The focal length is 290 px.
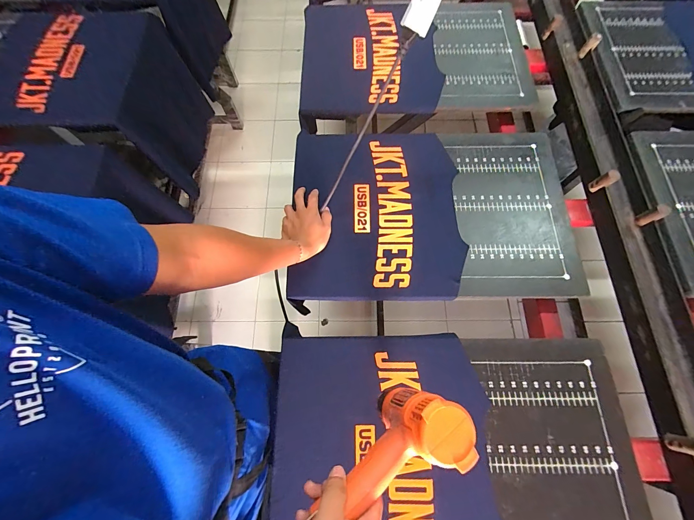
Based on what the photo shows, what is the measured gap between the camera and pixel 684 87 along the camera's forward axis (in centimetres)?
77.1

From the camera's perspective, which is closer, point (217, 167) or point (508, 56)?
point (508, 56)

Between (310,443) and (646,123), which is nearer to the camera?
(310,443)

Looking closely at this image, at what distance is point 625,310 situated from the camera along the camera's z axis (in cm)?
56.1

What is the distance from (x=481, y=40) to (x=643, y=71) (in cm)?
43.1

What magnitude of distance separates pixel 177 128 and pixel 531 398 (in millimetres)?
1413

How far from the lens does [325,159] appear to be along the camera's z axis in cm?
76.7

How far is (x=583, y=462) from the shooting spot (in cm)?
48.7

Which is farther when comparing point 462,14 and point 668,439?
point 462,14

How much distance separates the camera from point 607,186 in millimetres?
621

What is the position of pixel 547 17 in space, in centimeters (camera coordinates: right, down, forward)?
(55.1, -66.8, 80.6)

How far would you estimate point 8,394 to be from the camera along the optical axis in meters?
0.170

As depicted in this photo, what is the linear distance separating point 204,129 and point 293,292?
986 millimetres

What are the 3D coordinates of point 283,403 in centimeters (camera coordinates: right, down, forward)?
(-11.5, 26.0, 53.2)

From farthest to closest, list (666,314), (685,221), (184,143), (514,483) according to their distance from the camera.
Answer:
(184,143) > (685,221) > (666,314) > (514,483)

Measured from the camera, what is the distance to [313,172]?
2.586 feet

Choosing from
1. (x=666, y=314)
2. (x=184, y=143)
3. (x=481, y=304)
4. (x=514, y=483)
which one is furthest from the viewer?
(x=481, y=304)

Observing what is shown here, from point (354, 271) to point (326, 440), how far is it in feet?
1.025

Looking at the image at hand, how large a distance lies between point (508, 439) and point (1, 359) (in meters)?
0.630

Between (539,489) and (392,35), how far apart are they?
43.15 inches

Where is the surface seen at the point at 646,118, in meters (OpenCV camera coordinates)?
(0.750, -0.355, 0.734)

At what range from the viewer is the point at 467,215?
2.106ft

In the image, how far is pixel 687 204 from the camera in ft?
2.117
